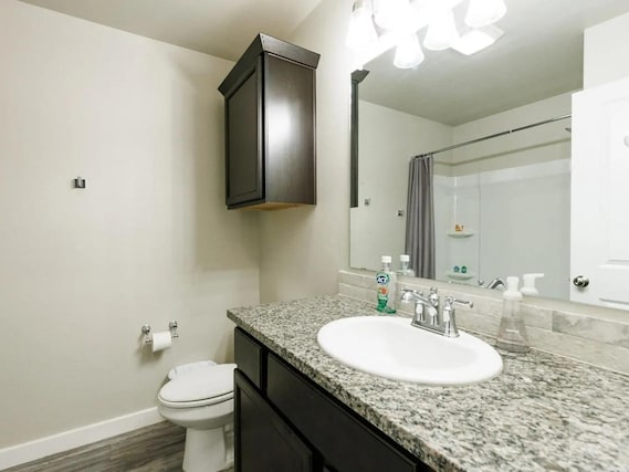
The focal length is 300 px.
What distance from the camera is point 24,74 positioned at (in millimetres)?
1590

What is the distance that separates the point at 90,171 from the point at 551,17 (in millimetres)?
2147

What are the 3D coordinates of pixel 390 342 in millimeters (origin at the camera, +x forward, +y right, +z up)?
(1026, 256, -357)

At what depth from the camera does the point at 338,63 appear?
1529mm

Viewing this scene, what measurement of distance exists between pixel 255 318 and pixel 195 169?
1363 mm

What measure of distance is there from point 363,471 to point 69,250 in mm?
1878

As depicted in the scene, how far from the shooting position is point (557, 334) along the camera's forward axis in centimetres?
78

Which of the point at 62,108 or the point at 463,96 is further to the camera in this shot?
the point at 62,108

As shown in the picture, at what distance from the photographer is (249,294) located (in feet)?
7.53

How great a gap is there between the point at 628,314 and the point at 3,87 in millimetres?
2616

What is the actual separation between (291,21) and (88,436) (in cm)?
267

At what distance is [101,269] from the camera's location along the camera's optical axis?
5.84 ft

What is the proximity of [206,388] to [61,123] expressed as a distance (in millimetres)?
1630

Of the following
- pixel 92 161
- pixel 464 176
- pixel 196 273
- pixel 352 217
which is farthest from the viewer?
pixel 196 273

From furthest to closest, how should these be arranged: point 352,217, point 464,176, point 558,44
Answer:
1. point 352,217
2. point 464,176
3. point 558,44

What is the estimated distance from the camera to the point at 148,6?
1616 mm

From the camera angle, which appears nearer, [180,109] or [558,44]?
[558,44]

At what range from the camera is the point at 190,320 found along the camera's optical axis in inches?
81.0

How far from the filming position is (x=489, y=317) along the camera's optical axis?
36.5 inches

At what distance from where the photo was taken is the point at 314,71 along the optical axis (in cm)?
165

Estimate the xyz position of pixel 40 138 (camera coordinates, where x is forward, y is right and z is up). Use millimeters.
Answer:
(1624, -1464, 519)

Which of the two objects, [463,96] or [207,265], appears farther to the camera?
[207,265]

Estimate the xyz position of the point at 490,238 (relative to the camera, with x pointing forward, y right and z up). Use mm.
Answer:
(972, 560, -7)
